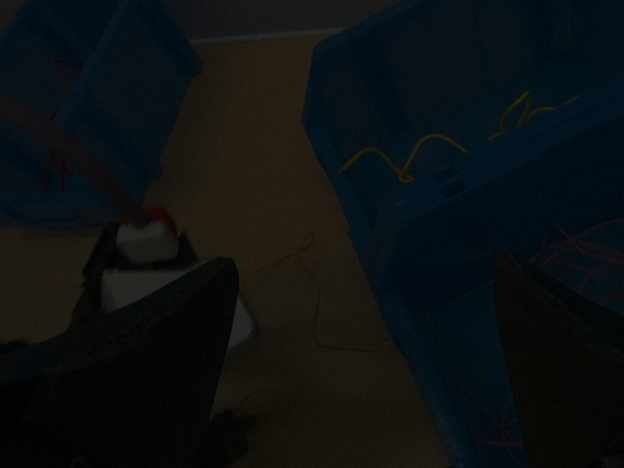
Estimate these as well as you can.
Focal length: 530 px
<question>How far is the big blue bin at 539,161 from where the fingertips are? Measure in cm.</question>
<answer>15.3 cm</answer>
